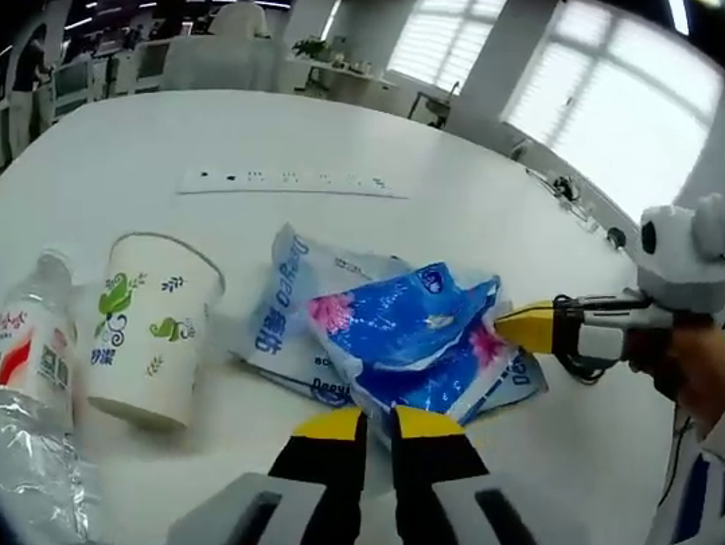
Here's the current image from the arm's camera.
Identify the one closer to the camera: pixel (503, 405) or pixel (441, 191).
pixel (503, 405)

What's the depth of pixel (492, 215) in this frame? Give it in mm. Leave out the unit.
460

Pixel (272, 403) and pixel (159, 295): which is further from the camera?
pixel (272, 403)

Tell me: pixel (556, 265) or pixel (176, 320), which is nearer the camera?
pixel (176, 320)

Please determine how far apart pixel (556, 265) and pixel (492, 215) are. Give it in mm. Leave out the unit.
148

